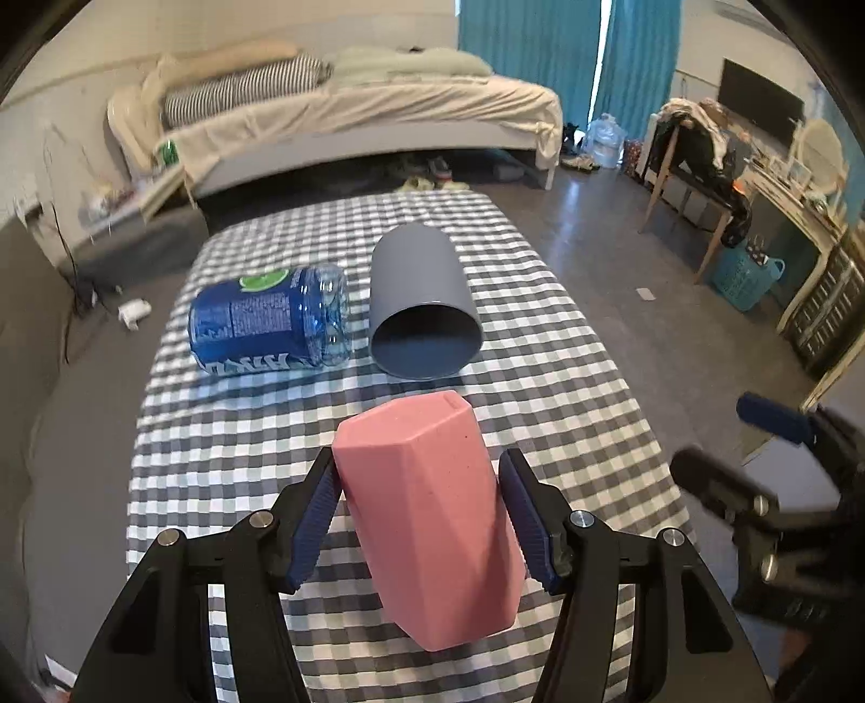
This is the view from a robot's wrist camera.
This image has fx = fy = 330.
the grey cup located at (425,323) is the destination; in depth from the camera, the pink hexagonal cup located at (437,538) goes farther
The way the pink hexagonal cup located at (437,538) must go, vertically in the frame, to land at the grey cup located at (425,323) is up.
